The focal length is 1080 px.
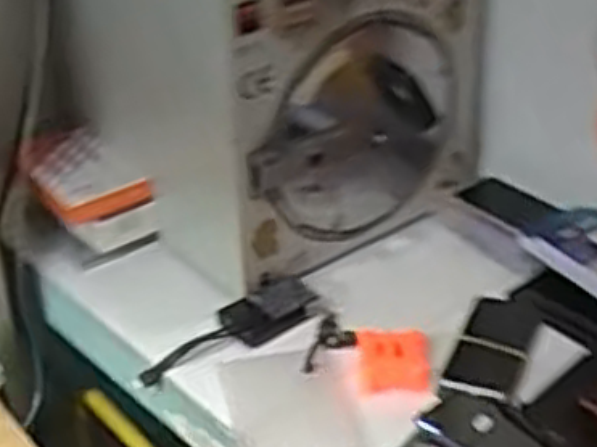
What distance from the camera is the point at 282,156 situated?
1070mm

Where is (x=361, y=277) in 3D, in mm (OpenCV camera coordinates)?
(70, 59, 1188)

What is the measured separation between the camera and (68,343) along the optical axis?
4.022 ft

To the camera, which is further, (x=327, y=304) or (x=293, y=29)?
(x=327, y=304)

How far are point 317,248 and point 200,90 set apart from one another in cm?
21.5

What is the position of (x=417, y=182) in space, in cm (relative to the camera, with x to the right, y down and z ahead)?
(13.8, -4.8, 123.9)

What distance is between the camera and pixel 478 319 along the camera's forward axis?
3.608 feet

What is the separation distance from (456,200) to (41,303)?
496mm

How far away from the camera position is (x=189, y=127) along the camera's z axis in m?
1.184

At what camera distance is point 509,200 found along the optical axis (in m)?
1.295

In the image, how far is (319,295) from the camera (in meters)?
1.144

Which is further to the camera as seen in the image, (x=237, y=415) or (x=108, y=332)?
(x=108, y=332)

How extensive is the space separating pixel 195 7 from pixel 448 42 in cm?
26.9

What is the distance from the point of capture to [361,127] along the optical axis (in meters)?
1.145

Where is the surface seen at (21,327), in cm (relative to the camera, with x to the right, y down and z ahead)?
(-31.9, 11.9, 127.8)

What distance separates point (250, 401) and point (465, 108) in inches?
16.54

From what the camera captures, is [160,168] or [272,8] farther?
[160,168]

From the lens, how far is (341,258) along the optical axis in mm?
1221

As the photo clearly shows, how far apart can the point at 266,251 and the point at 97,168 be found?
22.7cm

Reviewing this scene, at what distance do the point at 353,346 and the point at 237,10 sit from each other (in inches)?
13.83

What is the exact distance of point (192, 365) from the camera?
1.094 meters
